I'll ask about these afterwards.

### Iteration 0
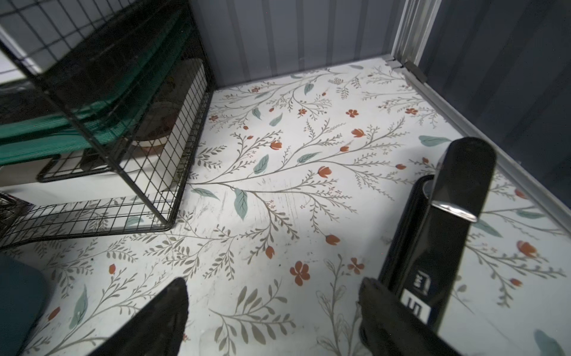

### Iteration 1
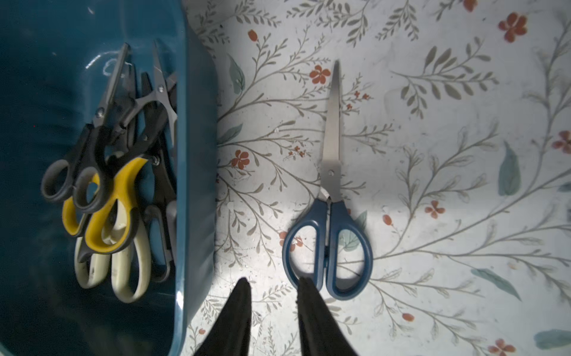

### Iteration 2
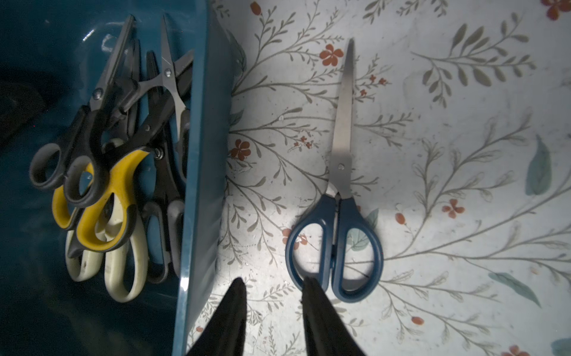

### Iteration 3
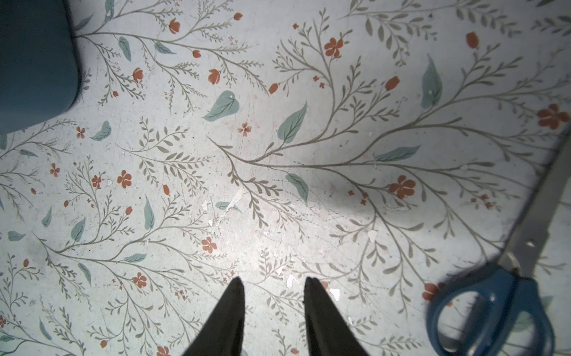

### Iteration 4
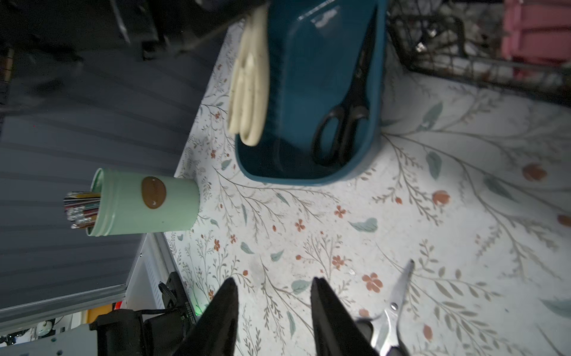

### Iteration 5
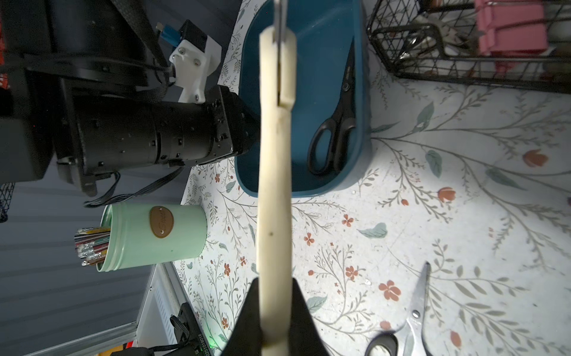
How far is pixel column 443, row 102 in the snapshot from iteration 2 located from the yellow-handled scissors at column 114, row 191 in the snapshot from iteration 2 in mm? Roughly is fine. 243 mm
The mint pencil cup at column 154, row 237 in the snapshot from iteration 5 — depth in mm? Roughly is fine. 334 mm
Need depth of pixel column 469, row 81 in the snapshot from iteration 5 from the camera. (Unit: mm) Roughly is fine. 163 mm
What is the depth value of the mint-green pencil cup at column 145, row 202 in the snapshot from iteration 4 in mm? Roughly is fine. 333 mm
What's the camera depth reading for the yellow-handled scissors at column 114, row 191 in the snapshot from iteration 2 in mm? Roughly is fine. 153 mm
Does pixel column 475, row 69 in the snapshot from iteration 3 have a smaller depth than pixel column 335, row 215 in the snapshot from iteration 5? yes
